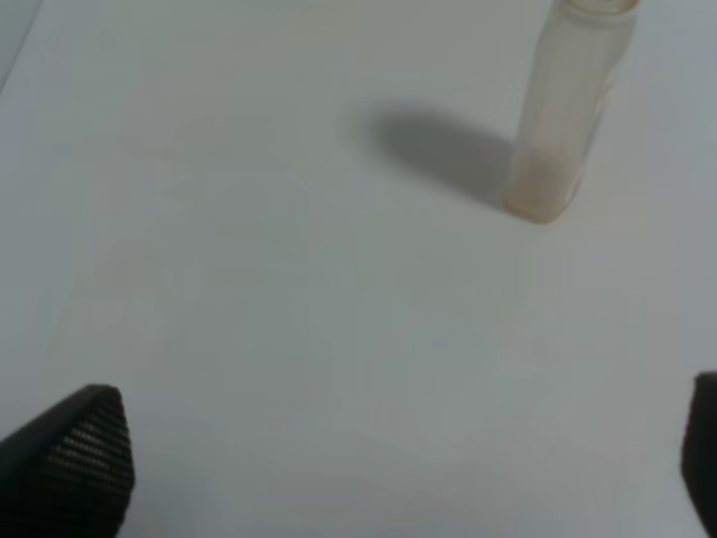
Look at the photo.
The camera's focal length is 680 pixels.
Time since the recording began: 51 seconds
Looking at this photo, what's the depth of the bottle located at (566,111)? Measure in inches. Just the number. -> 13.4
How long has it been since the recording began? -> It has been 51 seconds since the recording began.
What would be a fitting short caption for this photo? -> Translucent container on a pale surface
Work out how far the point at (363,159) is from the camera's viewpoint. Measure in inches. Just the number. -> 17.2
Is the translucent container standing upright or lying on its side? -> Standing upright
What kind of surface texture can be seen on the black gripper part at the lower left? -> It has a pattern of fine parallel ridges.
